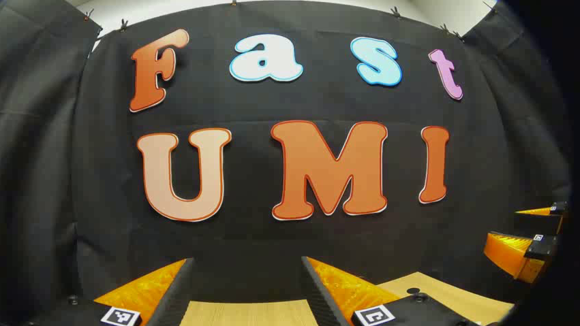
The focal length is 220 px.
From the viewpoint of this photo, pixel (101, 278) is 0.438 m away.
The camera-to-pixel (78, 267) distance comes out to 0.389 m.
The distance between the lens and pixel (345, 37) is 0.694 m.
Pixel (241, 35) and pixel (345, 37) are 0.391 m apart.
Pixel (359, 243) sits 0.658 m from the camera.
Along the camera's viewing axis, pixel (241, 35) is 0.664 m out.
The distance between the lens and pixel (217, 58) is 0.641 m.
